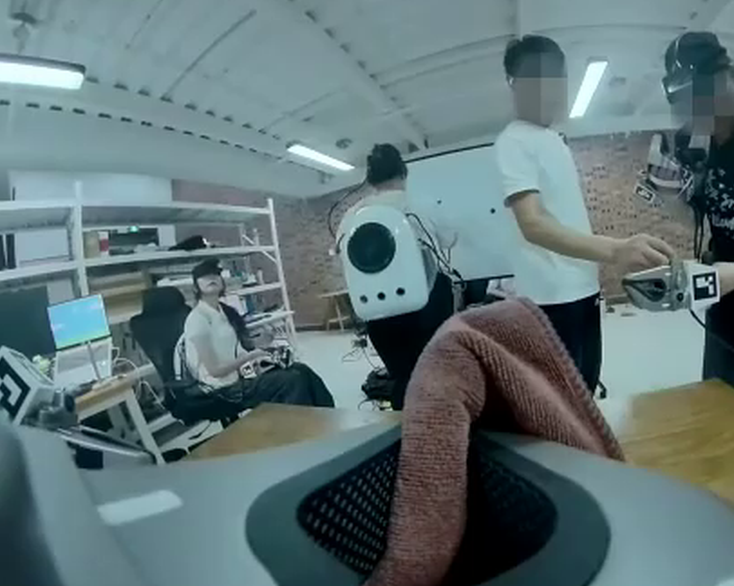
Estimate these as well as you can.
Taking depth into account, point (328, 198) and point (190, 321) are 3.94 m apart.
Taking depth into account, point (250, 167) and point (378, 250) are 3.83 m apart.
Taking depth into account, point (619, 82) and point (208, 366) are 4.07 m apart.
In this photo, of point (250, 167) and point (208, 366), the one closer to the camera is point (208, 366).
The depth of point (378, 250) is 0.97 m.
